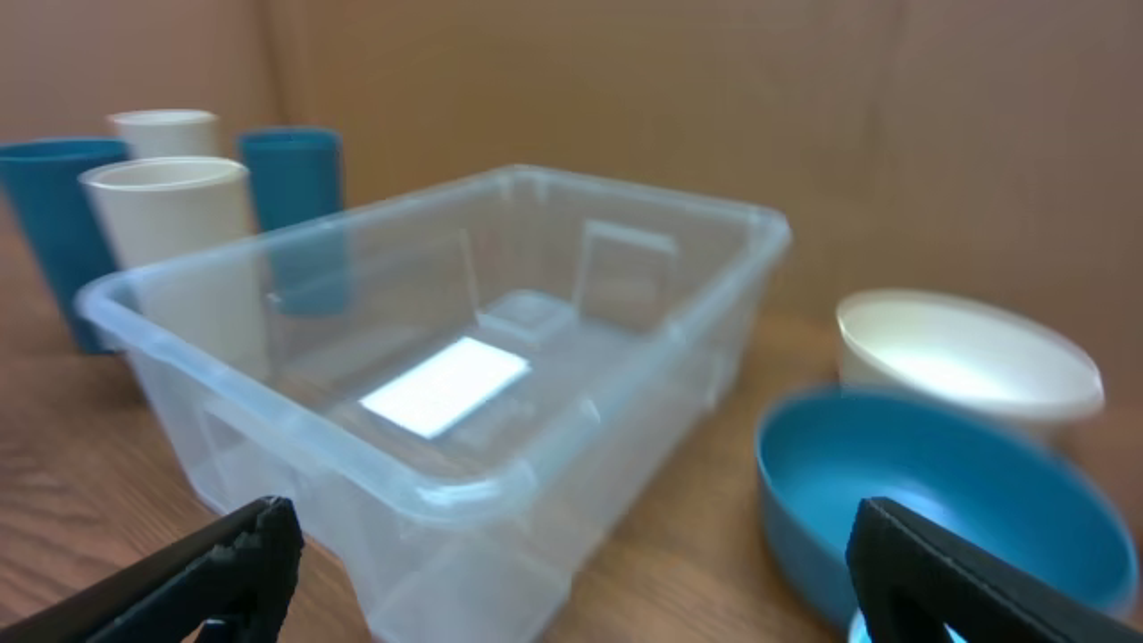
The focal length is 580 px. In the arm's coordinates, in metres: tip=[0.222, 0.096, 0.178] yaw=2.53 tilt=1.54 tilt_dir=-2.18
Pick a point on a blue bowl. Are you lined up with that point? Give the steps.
Blue bowl: pixel (854, 443)
Where the gripper would land if lowered straight down: below the image
Gap right in the image ≈ 0.192 m
Gap up in the image ≈ 0.228 m
Image right, in the arm's axes = (cos(yaw), sin(yaw)) = (cos(2.53), sin(2.53)) = (-0.819, 0.574)
Image up, in the arm's axes = (-sin(yaw), cos(yaw)) = (-0.574, -0.819)
Move = gap right × image right + gap up × image up = 0.192 × (-0.819, 0.574) + 0.228 × (-0.574, -0.819) = (-0.288, -0.077) m
Target = tip + move = (0.222, 0.096) + (-0.288, -0.077) = (-0.066, 0.019) m
Length of the move = √((-0.288)² + (-0.077)²) = 0.298 m
Lined up (within 0.02 m)? 0.298 ≥ 0.02, so no
